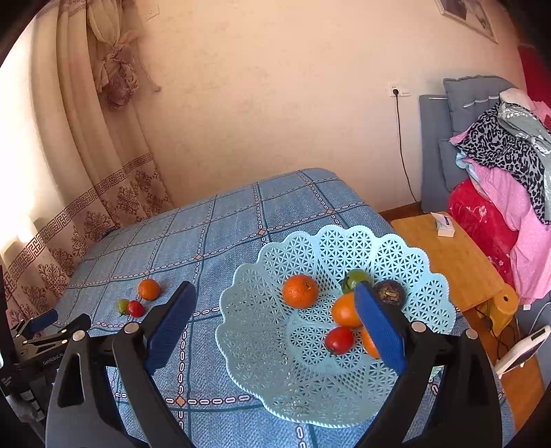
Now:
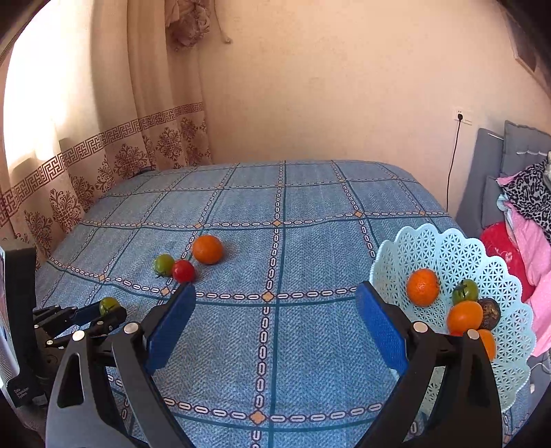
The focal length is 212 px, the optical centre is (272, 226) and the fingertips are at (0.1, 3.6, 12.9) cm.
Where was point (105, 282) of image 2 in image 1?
[90, 327]
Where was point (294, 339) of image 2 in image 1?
[202, 344]
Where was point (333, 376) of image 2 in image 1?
[225, 369]
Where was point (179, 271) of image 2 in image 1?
[132, 308]
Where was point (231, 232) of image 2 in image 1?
[167, 272]
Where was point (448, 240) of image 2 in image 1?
[326, 237]
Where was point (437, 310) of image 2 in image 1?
[327, 307]
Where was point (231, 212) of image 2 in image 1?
[168, 256]
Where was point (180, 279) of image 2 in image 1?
[134, 314]
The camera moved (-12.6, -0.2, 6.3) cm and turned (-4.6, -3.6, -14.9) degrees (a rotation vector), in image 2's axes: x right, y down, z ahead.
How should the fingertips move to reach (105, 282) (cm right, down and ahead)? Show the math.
In image 1: (90, 327)
Lens distortion: too large to triangulate
Depth by eye ≈ 23.0 cm
Right of the camera ≈ -24.5 cm
Down from the camera ≈ 8.2 cm
From the fingertips = (right, down, depth) − fingertips = (-24.5, 8.2, 23.0) − (0.1, 3.6, 12.9) = (-24.6, 4.6, 10.1) cm
If I closed now, would that point be between the fingertips? no
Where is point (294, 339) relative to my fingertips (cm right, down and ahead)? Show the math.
In image 1: (202, 344)
Lens distortion: too large to triangulate
Depth by eye ≈ 17.7 cm
Right of the camera ≈ 2.0 cm
Down from the camera ≈ 10.5 cm
From the fingertips = (right, down, depth) − fingertips = (2.0, 10.5, 17.7) − (0.1, 3.6, 12.9) = (1.9, 6.9, 4.8) cm
If I closed now, would that point be between the fingertips? no
